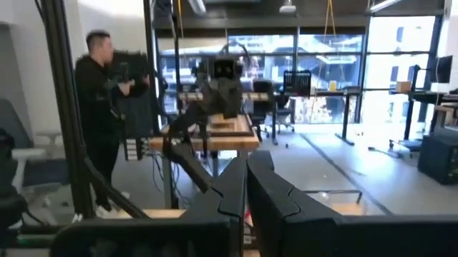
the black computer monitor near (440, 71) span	34.6 centimetres
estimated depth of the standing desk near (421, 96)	358.1 centimetres
